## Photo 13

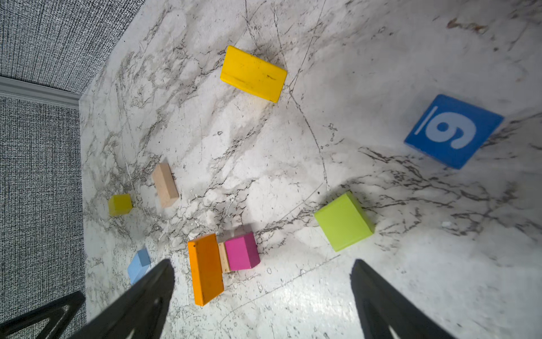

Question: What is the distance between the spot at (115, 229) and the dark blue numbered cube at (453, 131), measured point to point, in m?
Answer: Roughly 0.576 m.

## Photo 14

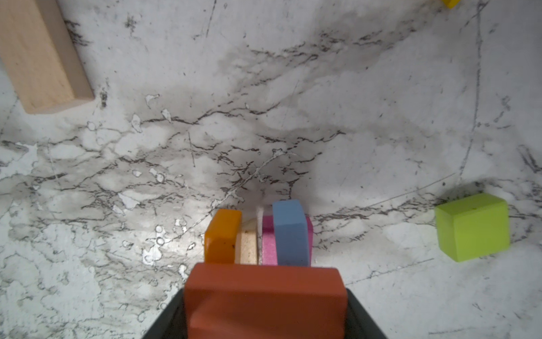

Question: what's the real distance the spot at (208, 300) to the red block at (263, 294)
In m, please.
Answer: 0.021 m or so.

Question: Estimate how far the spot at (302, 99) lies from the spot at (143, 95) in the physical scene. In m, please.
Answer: ~0.090 m

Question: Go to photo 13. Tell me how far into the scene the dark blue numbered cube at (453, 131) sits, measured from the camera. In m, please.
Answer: 0.105 m, roughly.

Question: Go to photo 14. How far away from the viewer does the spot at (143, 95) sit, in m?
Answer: About 0.128 m from the camera.

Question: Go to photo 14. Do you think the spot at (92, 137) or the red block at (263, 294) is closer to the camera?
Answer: The nearer one is the red block at (263, 294).

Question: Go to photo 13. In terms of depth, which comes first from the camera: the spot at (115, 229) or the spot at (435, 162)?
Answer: Pretty sure it's the spot at (435, 162).

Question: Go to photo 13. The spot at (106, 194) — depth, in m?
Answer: About 0.470 m.

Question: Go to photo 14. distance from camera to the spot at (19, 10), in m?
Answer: Looks like 0.107 m.

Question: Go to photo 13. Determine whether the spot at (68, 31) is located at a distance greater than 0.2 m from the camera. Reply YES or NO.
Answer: YES

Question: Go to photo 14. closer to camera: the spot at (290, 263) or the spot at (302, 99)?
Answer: The spot at (290, 263) is closer.

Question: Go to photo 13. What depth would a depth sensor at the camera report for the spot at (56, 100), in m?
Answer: Roughly 0.627 m.

